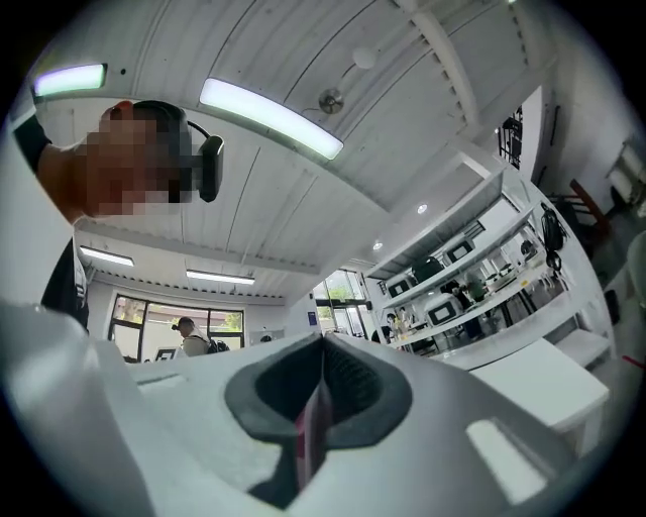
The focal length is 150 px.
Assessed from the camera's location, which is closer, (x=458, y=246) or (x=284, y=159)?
(x=458, y=246)

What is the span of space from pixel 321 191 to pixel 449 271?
176.2 centimetres

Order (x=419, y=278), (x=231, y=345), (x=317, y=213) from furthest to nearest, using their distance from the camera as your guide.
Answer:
(x=231, y=345)
(x=317, y=213)
(x=419, y=278)

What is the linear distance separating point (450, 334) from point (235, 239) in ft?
20.58

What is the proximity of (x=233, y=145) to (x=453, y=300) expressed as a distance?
2630 mm

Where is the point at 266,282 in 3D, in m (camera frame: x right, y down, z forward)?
(-1.423, 0.600, 3.712)

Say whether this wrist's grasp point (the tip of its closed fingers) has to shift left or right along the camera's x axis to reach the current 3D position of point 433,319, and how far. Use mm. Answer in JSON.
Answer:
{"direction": "right", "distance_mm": 1045}

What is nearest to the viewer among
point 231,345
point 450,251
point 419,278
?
point 450,251

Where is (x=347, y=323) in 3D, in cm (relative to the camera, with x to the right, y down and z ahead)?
(98.9, 262.1, 582.6)

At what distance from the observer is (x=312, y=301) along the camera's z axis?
18.036 ft

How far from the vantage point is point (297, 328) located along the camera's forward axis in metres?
4.49

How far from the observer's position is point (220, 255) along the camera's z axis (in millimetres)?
2384

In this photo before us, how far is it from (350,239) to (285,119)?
2270 mm

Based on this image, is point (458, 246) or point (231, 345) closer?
point (458, 246)

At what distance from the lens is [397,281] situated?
1.67 metres

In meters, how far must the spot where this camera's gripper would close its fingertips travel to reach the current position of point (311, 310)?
5.45

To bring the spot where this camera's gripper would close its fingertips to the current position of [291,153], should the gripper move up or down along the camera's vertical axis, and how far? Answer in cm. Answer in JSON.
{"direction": "up", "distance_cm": 108.2}

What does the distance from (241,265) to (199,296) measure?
215.6cm

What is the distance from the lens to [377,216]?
2.50 meters

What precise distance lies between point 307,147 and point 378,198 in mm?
1361

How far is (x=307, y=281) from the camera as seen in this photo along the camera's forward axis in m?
3.87

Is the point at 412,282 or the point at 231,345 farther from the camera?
the point at 231,345

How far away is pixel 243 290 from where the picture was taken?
381.3 cm

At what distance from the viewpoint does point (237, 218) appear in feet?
6.64

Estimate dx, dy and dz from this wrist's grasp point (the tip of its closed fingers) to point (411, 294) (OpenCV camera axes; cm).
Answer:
(87.6, 30.0, 125.7)

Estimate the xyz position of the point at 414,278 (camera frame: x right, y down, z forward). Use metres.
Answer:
(1.069, 0.230, 1.628)

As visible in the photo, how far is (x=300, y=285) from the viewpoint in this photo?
408.5 cm
